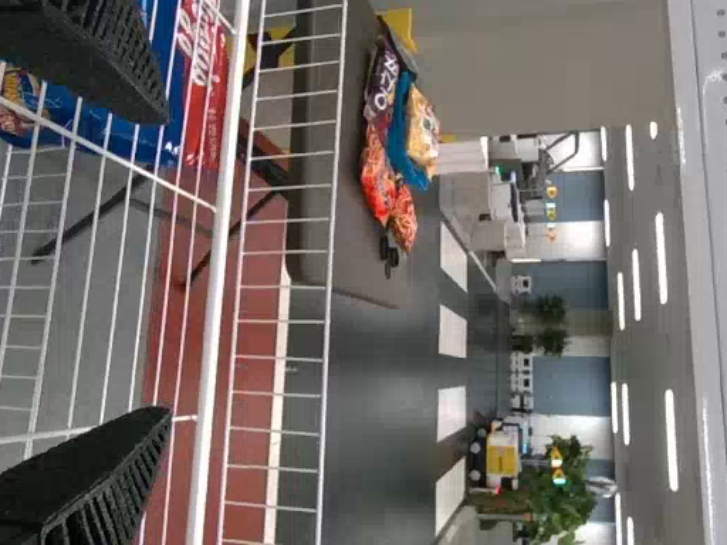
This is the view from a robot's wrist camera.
<question>How much greater is the camera distance to pixel 338,332 than to pixel 298,303? Measure in metres.</question>
<answer>0.49 m.</answer>
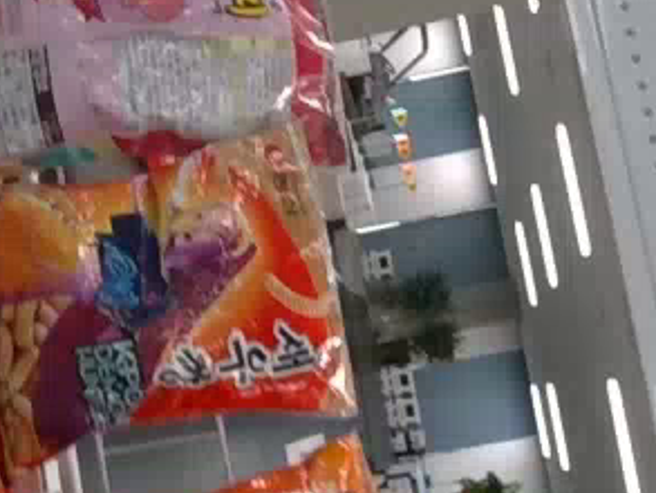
<question>How much greater is the camera distance to pixel 399,12 than to pixel 227,193? Measure in metres.</question>
<answer>1.79 m.</answer>
